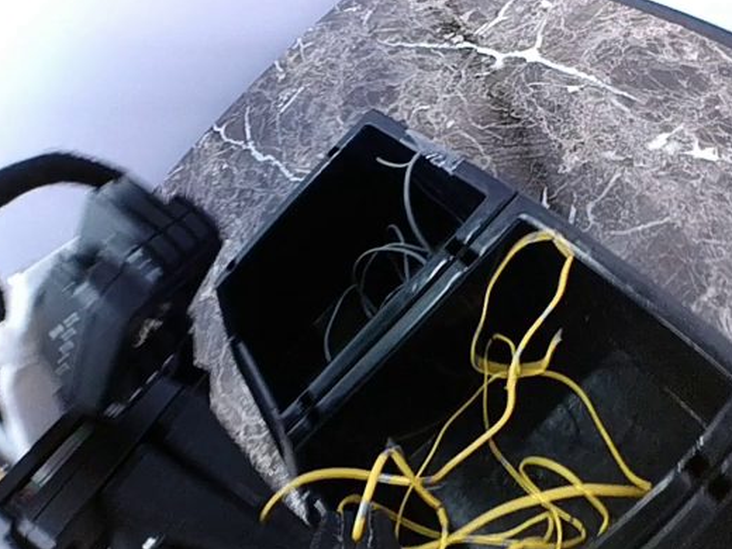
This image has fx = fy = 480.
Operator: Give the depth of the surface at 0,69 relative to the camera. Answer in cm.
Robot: Looks like 47.3 cm.
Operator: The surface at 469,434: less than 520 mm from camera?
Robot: yes
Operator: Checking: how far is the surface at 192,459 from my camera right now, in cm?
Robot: Close to 13.1 cm.
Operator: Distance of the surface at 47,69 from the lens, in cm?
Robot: Estimated at 50.6 cm.
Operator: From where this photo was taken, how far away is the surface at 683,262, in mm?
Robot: Approximately 204 mm.
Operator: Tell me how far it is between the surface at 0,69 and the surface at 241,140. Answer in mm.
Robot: 364 mm or so.
